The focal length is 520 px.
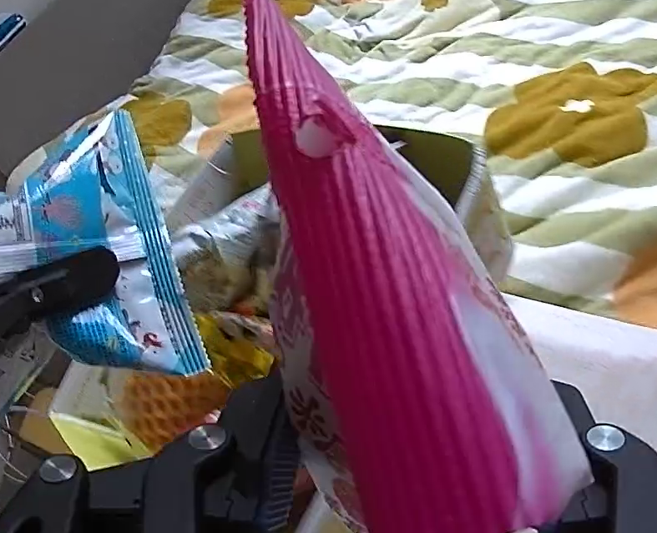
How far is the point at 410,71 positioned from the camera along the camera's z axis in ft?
2.983

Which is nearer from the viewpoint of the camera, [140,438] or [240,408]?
[240,408]

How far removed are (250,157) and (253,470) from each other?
0.402m

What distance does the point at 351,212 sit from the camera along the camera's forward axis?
0.076 meters

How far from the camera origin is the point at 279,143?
0.083 metres

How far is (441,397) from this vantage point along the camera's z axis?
68 mm

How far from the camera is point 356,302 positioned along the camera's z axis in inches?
2.90

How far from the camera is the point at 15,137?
3.447ft

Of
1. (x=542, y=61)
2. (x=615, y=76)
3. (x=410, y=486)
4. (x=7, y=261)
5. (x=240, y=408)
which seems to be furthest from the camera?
(x=542, y=61)

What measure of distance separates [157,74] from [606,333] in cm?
109.7

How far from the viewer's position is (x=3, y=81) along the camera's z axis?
0.991 m

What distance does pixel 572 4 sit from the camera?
805mm

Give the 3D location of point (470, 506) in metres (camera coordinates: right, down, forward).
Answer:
(0.018, 0.034, 0.064)

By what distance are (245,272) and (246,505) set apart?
317mm

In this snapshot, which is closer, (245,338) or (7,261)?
(7,261)

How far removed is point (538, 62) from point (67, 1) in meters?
1.132

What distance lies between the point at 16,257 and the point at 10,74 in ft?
3.790

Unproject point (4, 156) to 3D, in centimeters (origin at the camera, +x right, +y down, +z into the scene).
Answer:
(-79.5, -23.5, 103.9)

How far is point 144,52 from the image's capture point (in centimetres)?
120.7

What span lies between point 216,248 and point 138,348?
7.97 inches

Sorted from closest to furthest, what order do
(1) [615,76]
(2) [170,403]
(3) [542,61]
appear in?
(2) [170,403] → (1) [615,76] → (3) [542,61]

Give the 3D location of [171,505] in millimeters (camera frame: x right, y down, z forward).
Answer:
(-24, 36, 69)

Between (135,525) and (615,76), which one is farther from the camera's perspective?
(615,76)
